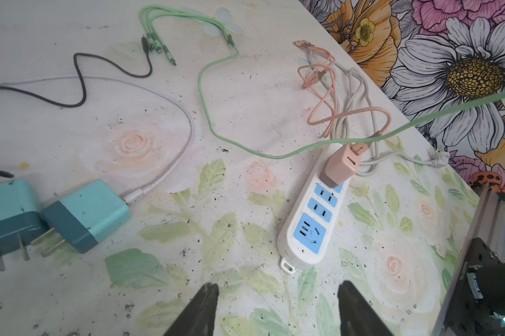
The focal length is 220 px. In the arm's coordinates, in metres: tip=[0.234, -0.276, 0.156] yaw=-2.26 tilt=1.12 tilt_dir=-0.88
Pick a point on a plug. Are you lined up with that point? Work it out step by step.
Plug: pixel (84, 217)
Where the gripper would land, going straight down: (218, 319)
Error right in the picture: about -0.121 m
Error up in the picture: about 0.062 m
Picture right, in the arm's axes = (cos(yaw), sin(yaw)) = (cos(-2.26), sin(-2.26)) = (-0.636, -0.772)
Picture up, in the arm's axes = (-sin(yaw), cos(yaw)) = (0.772, -0.636)
Move = error right * picture right + error up * picture up = -0.121 * (-0.636, -0.772) + 0.062 * (0.772, -0.636) = (0.125, 0.054) m
Target = tip + move = (0.234, -0.276) + (0.125, 0.054) = (0.359, -0.222) m
Distance to move = sqrt(0.125^2 + 0.054^2) = 0.136 m
Lined up (within 0.02 m)? 0.136 >= 0.02, so no
